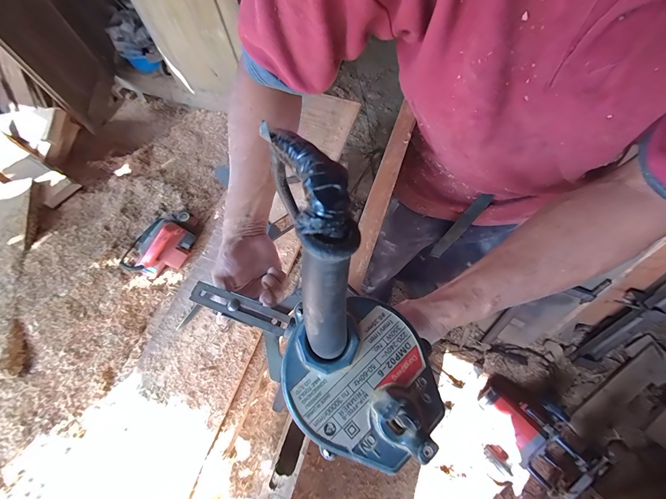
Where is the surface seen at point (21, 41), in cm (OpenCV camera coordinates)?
(-114.7, -76.6, 107.4)

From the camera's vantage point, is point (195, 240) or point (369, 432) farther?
point (195, 240)

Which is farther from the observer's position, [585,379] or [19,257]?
[585,379]

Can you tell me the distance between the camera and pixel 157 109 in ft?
5.32

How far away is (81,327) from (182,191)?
0.59 m

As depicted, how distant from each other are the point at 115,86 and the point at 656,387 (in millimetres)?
2854

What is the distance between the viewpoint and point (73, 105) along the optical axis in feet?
4.12

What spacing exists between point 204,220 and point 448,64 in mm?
1113

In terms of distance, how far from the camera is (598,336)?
1087mm

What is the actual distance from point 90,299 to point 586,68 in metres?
1.27

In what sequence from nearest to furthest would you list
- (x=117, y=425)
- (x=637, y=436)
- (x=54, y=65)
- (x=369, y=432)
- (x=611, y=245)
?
1. (x=369, y=432)
2. (x=611, y=245)
3. (x=117, y=425)
4. (x=637, y=436)
5. (x=54, y=65)

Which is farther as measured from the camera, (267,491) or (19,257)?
(19,257)

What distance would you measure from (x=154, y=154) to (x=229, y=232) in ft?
4.23

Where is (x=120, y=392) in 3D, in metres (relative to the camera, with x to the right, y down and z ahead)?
(-0.699, 0.472, 0.962)

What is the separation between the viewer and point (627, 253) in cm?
25.7

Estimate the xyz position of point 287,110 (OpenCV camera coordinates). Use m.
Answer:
(-0.058, -0.180, 0.377)

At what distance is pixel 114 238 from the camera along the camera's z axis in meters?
1.06

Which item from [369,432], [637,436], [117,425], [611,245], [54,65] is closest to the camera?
[369,432]

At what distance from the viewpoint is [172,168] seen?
1.33 m

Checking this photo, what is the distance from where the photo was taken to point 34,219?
1042 millimetres

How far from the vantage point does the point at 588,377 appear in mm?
1148

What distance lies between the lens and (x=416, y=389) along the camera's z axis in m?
0.12

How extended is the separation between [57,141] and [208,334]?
117.1 centimetres
